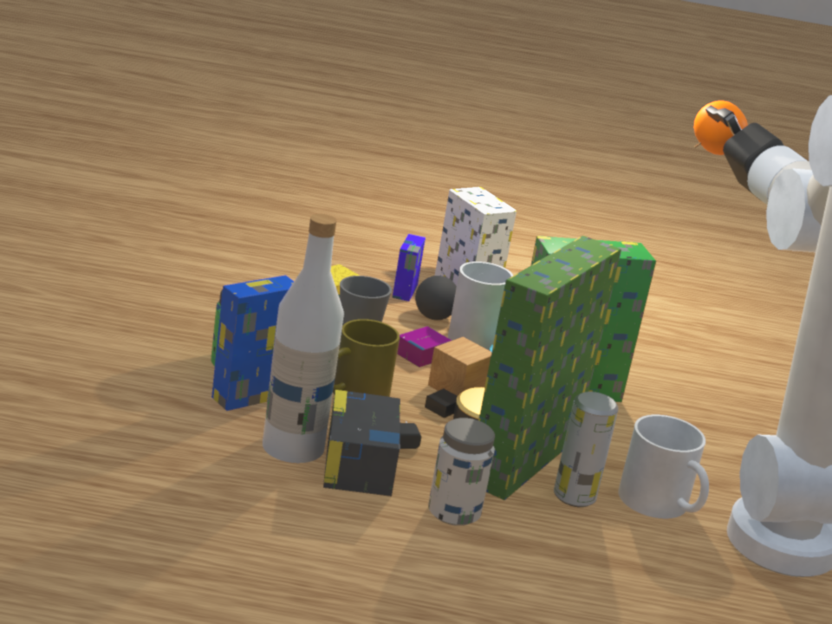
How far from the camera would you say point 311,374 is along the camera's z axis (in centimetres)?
162.9

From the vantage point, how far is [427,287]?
2.064 m

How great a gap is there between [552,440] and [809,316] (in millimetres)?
361

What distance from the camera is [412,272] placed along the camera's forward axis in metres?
2.122

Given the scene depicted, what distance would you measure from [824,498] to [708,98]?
6.792 feet

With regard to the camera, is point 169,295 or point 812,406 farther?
point 169,295

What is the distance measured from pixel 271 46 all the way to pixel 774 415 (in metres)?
1.770

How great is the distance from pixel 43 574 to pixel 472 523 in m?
0.486

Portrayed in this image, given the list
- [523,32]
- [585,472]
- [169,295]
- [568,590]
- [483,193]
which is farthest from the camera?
[523,32]

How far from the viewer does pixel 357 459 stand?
5.320ft

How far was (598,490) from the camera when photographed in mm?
1689

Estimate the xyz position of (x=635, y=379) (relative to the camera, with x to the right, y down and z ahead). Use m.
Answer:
(0.316, 0.097, 2.020)

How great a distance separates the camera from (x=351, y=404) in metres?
1.693

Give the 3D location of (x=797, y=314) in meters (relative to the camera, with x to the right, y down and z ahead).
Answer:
(0.634, 0.004, 2.331)

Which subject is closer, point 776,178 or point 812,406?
point 812,406

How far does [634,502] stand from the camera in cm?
169.4

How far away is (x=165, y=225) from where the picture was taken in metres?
2.264
